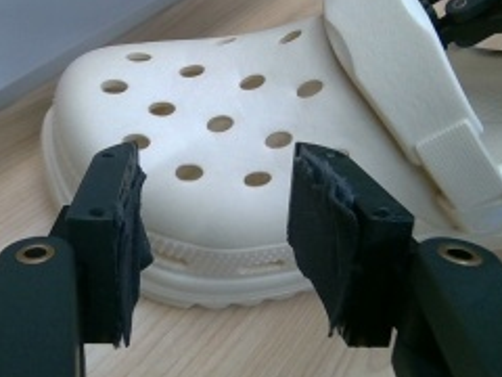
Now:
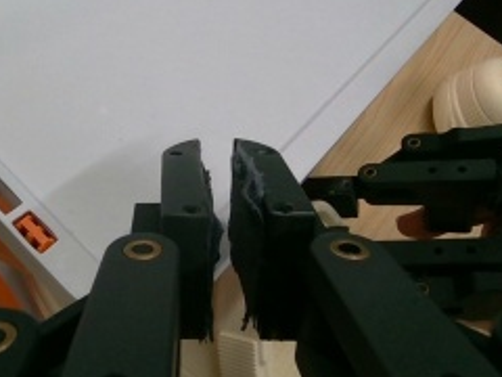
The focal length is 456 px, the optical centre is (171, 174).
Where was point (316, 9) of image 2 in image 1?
out of view
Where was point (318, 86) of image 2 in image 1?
out of view
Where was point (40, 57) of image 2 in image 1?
out of view
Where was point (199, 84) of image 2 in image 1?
out of view
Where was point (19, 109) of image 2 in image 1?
out of view
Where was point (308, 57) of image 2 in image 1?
out of view
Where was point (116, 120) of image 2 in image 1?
out of view
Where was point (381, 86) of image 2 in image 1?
out of view
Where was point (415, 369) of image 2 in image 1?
on the gripper
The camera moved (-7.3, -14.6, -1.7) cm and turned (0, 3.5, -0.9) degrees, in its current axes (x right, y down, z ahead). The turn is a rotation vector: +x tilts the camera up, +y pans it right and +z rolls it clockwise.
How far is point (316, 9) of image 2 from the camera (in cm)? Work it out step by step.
Match in image 1: out of view, so can't triangulate
Depth ≈ 16.4 cm
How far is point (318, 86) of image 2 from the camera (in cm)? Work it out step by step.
Match in image 1: out of view, so can't triangulate
Depth ≈ 14.5 cm
